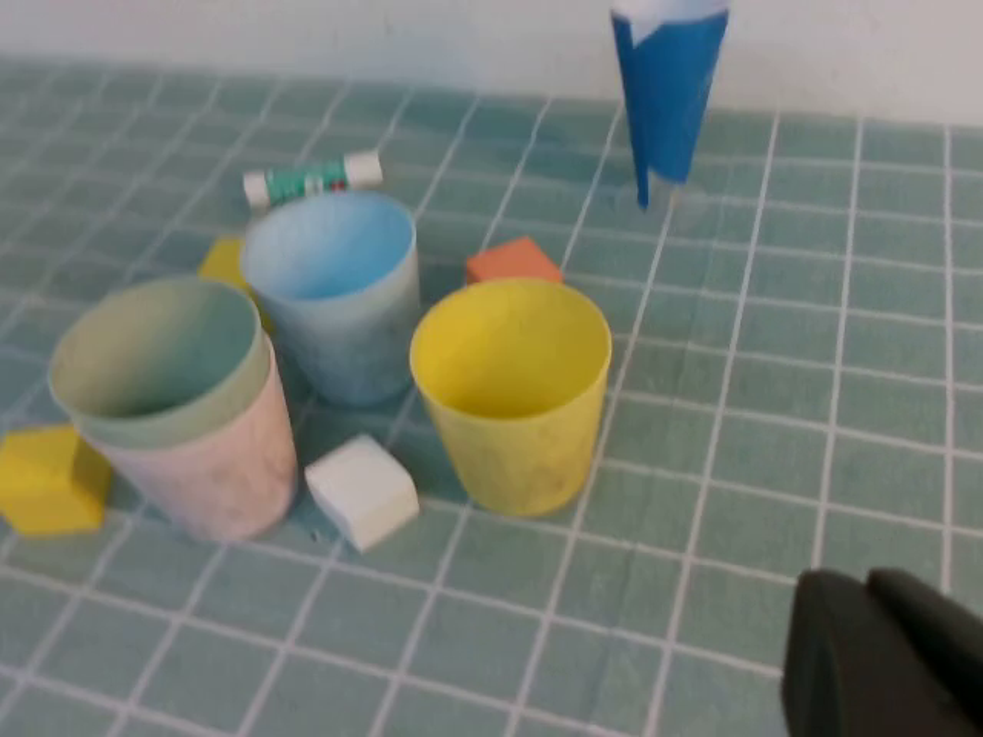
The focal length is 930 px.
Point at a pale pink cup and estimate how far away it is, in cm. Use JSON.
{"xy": [223, 484], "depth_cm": 38.0}
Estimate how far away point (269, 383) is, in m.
0.374
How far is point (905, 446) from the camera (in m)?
0.429
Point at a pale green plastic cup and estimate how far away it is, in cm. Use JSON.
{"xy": [162, 364], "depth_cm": 40.1}
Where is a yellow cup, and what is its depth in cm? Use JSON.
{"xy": [510, 356], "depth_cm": 42.1}
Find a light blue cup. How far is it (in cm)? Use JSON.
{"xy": [329, 261], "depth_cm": 46.0}
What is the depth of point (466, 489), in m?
0.420
